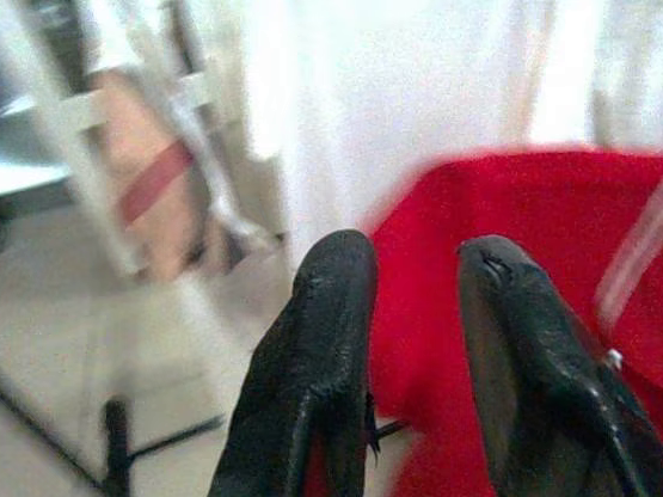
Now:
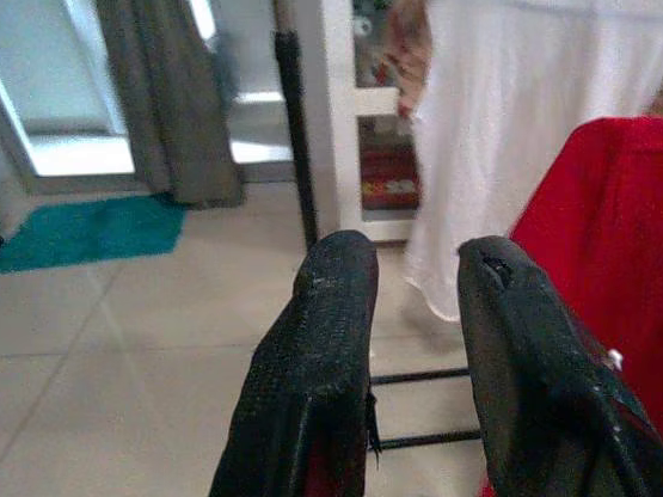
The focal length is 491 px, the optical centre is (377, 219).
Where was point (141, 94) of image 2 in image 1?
out of view
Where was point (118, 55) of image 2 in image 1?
out of view
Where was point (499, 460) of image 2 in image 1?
on the gripper
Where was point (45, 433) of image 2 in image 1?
out of view
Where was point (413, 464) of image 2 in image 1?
out of view
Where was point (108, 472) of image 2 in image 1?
out of view
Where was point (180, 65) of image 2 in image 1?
out of view
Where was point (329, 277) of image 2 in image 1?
on the gripper
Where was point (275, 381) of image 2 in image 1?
on the gripper
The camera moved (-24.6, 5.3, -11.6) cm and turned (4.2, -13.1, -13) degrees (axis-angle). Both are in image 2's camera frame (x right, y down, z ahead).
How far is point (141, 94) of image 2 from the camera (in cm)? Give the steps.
Match in image 1: out of view, so can't triangulate
Estimated depth ≈ 121.3 cm
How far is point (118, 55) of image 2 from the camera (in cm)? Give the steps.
Match in image 1: out of view, so can't triangulate
Estimated depth ≈ 115.0 cm
